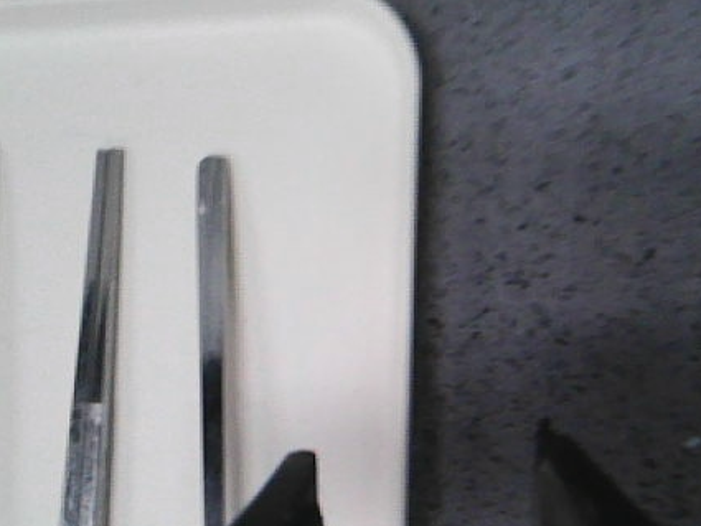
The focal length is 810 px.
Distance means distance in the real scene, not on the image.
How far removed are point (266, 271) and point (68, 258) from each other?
0.201ft

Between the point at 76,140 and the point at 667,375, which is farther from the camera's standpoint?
the point at 76,140

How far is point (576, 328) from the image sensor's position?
220 millimetres

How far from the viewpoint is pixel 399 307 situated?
8.67 inches

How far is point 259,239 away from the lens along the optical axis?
0.242 meters

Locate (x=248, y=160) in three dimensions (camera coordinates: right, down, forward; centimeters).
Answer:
(-3.0, -3.1, 24.7)

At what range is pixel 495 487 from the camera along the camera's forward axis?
0.707ft

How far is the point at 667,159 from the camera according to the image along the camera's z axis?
0.225 m

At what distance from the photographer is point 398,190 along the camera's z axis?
0.230 meters

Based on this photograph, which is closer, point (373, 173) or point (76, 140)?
point (373, 173)

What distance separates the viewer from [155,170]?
0.828 feet

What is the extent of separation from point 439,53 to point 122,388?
135 mm

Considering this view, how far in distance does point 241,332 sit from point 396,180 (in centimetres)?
6.3

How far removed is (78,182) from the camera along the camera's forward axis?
0.842 feet

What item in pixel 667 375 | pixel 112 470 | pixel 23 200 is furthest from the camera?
pixel 23 200

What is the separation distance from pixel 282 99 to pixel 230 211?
0.037 meters

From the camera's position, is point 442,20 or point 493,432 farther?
point 442,20

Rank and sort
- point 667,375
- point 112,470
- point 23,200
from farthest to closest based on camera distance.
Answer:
point 23,200
point 112,470
point 667,375

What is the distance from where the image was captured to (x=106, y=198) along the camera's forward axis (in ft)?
0.829

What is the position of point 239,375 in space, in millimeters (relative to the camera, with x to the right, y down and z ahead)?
(-31, 32, 235)

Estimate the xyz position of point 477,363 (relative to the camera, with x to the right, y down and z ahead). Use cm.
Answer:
(3.5, 2.8, 22.3)

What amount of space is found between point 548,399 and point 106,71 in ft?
0.547
